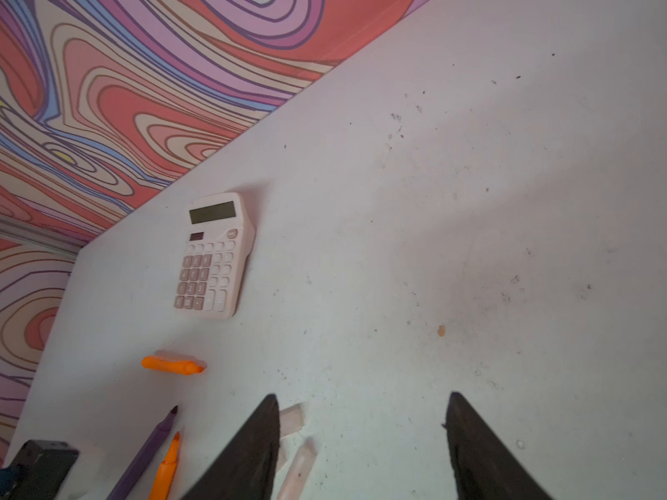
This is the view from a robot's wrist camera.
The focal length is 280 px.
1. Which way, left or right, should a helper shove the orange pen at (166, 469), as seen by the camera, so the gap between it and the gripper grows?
Left
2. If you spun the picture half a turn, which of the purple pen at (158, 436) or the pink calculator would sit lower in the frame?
The pink calculator
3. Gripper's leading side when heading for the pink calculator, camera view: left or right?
Left
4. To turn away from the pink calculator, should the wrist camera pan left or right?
Right
